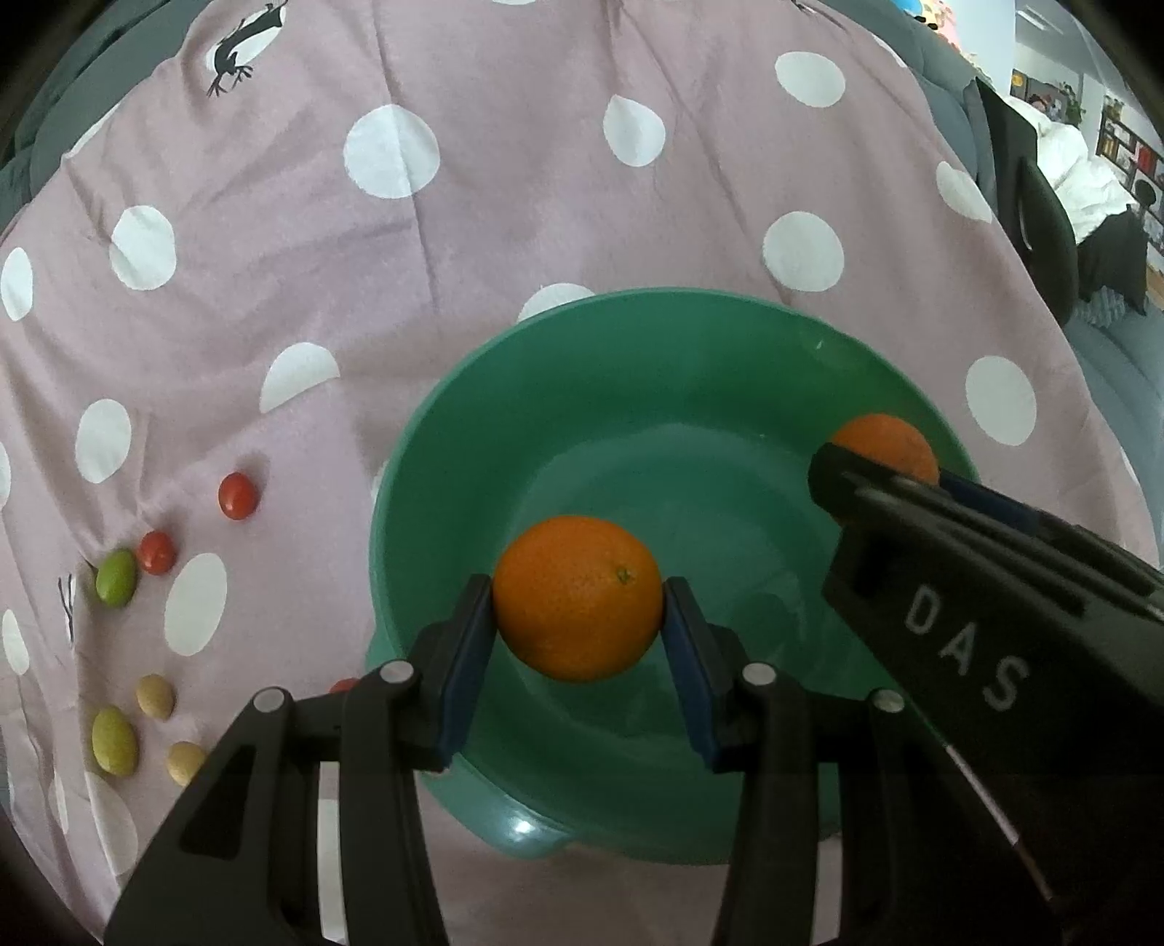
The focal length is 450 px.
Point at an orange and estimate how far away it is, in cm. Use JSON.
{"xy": [575, 583], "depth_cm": 9.9}
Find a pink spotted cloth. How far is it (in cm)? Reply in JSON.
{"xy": [252, 271], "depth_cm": 22.1}
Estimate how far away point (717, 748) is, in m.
0.062
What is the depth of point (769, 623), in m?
0.169
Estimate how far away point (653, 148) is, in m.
0.299
